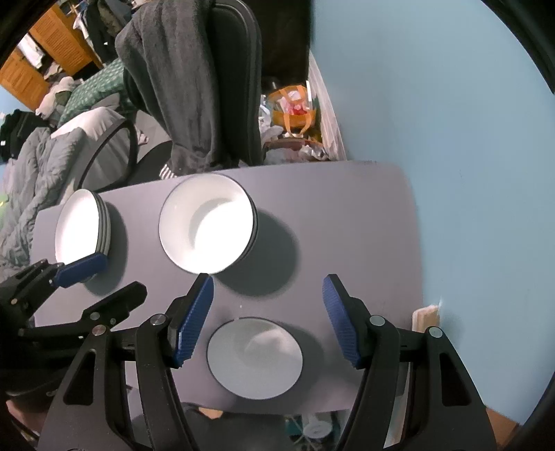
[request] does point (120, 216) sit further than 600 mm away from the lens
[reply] No.
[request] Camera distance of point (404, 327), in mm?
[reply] Close to 232 mm.
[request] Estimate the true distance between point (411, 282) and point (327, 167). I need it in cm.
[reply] ~20.3 cm
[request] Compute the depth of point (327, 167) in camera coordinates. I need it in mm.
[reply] Somewhere near 288 mm.
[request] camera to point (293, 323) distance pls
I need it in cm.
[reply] It's roughly 25.3 cm from the lens.
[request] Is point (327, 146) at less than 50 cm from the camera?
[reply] No.
